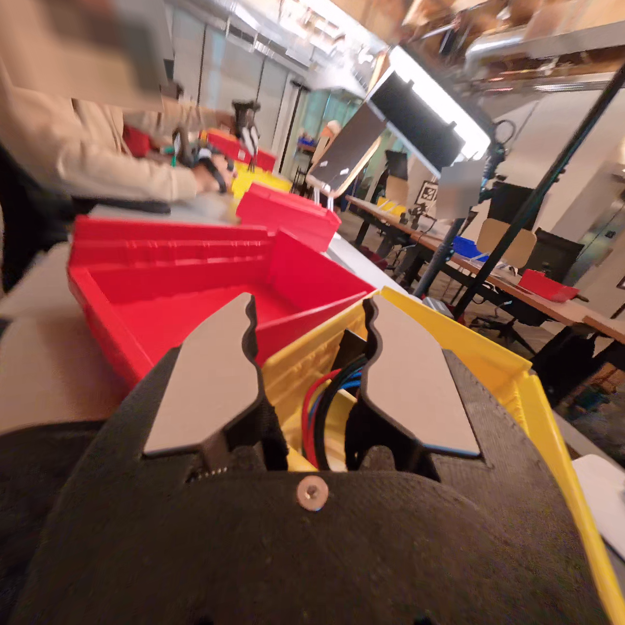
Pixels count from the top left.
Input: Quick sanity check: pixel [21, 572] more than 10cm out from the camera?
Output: Yes.
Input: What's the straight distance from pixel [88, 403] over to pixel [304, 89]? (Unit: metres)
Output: The distance separating pixel [88, 403] and pixel [304, 89] is roughly 6.034m.
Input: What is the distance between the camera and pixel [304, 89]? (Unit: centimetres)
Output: The camera sees pixel [304, 89] at a depth of 467.8cm.
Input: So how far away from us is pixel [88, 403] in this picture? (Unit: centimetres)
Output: Pixel [88, 403] sits 21.7cm from the camera.
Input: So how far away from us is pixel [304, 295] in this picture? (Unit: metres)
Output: Pixel [304, 295] has a depth from the camera of 0.450m.
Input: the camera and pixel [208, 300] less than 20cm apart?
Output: No.
